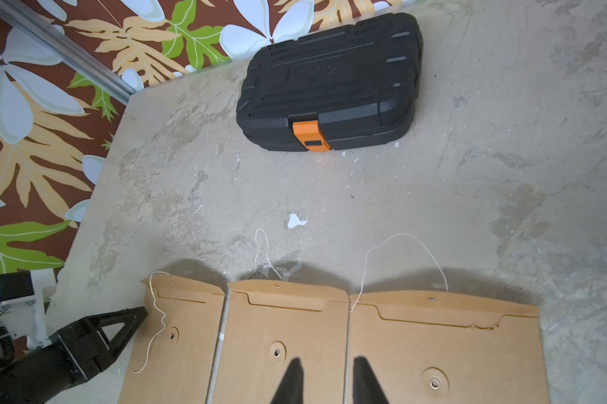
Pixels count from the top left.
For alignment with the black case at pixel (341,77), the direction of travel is right.
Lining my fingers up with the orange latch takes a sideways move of 2.5 cm to the left.
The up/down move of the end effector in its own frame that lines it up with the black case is 9.9 cm up.
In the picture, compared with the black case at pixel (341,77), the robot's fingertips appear lower.
